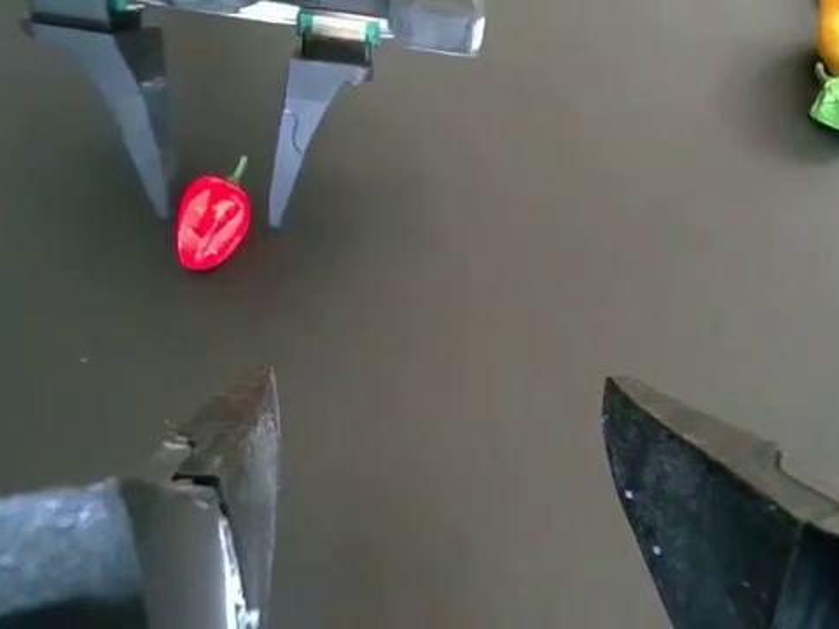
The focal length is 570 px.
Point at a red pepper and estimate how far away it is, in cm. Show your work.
Location: (215, 208)
Edge pixels: (214, 177), (214, 268)
Size in pixels = 268 − 177 = 91 px
True size ≈ 3.8 cm
Distance = focal length × true size ÷ size in pixels = 570 × 3.8 ÷ 91 = 23.8 cm
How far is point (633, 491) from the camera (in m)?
0.09
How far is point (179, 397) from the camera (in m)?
0.23
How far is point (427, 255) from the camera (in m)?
0.26
